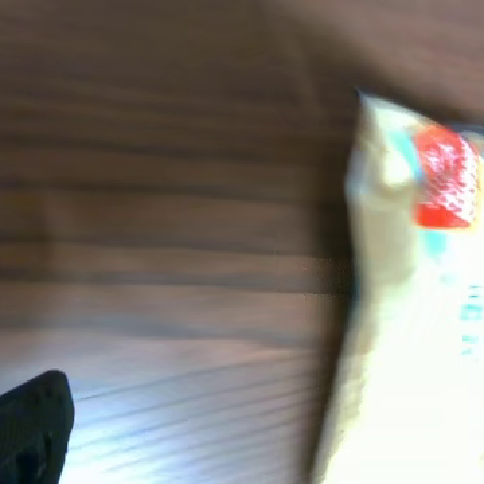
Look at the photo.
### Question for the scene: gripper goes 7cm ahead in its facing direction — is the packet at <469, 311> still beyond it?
nope

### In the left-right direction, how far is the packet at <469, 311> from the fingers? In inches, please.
2.2 to the right

